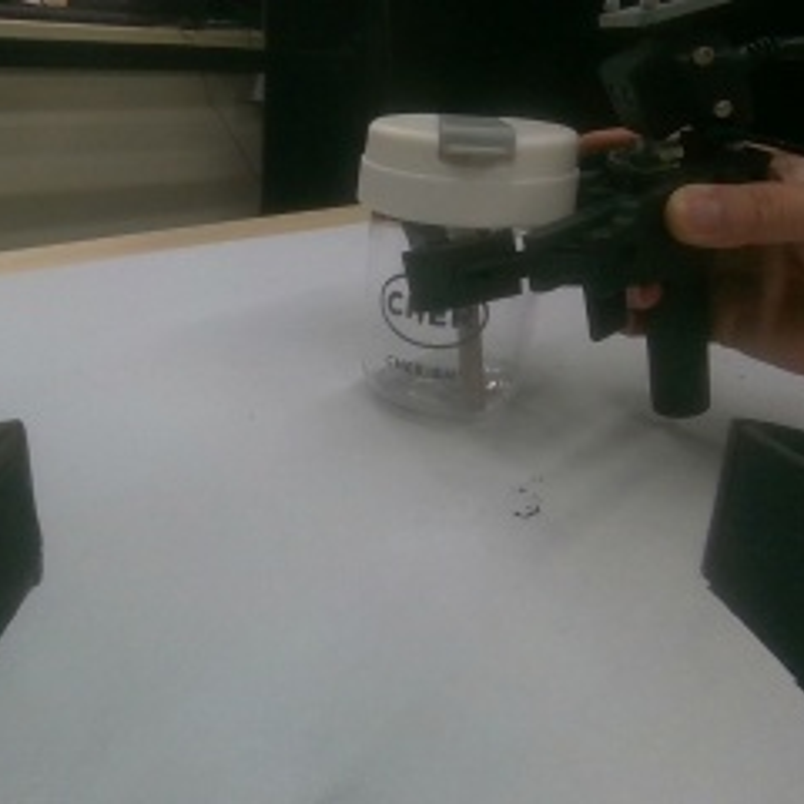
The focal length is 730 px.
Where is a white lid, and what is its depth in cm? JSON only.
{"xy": [457, 172], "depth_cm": 25.2}
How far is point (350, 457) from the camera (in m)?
0.285
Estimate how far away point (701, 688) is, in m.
0.199
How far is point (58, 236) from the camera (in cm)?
162.2
